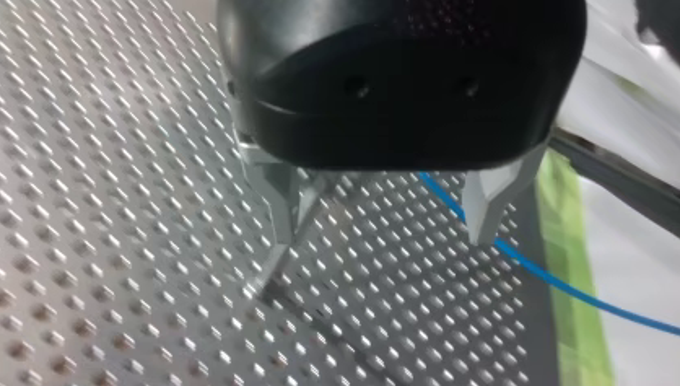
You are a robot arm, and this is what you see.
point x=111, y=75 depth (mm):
356
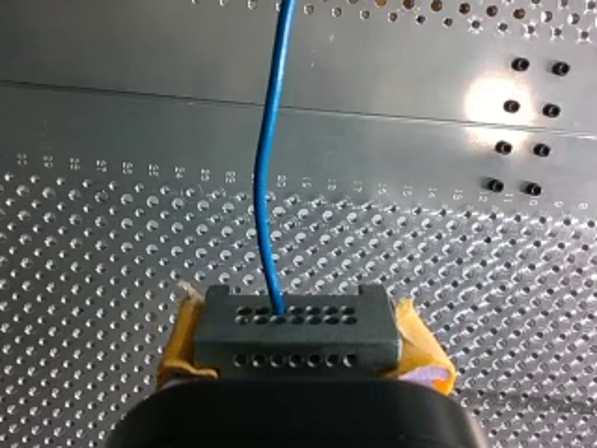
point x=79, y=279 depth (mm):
458
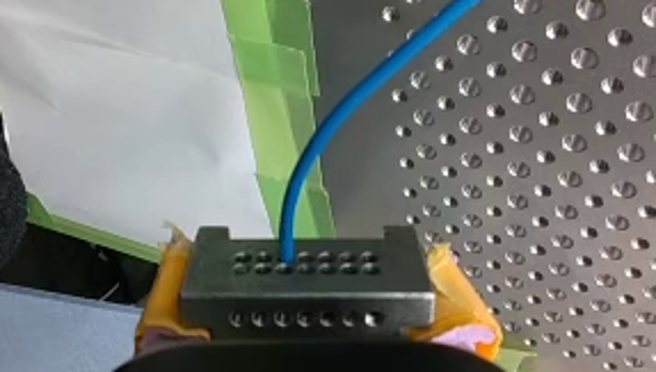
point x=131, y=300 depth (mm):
1039
